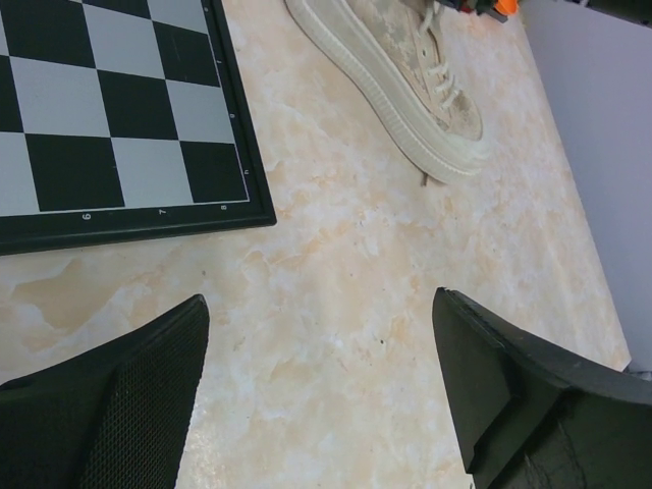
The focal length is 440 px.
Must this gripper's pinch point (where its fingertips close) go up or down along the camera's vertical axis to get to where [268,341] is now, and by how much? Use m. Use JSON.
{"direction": "down", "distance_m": 0.039}

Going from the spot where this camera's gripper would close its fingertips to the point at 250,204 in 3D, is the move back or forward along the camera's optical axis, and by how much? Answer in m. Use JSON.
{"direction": "forward", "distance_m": 0.106}

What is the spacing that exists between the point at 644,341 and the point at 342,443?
0.71 meters

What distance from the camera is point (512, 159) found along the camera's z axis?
590mm

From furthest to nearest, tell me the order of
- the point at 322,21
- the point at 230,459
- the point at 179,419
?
the point at 322,21 > the point at 230,459 > the point at 179,419

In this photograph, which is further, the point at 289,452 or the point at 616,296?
the point at 616,296

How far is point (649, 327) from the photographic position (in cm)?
74.3

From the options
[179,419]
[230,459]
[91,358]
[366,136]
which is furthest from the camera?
[366,136]

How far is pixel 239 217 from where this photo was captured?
0.25 m

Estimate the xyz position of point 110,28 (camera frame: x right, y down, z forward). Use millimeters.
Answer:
(-110, -111, 223)

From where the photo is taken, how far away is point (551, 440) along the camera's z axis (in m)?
0.07

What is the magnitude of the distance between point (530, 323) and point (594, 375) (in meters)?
0.46

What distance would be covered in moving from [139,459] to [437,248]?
35.7 centimetres

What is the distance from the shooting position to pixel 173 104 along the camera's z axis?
23.7cm

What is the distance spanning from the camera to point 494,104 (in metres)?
0.59

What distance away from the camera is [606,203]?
30.30 inches

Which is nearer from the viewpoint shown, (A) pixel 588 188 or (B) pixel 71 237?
(B) pixel 71 237

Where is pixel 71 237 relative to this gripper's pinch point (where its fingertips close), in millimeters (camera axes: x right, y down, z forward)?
(-109, -22, 38)

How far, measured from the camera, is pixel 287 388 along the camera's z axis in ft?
0.87

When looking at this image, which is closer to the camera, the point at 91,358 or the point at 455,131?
the point at 91,358

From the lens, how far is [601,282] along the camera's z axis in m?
0.71

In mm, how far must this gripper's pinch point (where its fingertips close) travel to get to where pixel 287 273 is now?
140

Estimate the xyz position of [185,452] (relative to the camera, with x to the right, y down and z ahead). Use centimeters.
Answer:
(-6.9, 10.3, 21.6)

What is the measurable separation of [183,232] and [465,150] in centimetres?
29.3

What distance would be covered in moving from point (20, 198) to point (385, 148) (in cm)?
29.1

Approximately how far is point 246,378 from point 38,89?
175 millimetres

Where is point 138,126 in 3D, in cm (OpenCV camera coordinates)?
(-9.4, -5.9, 22.0)
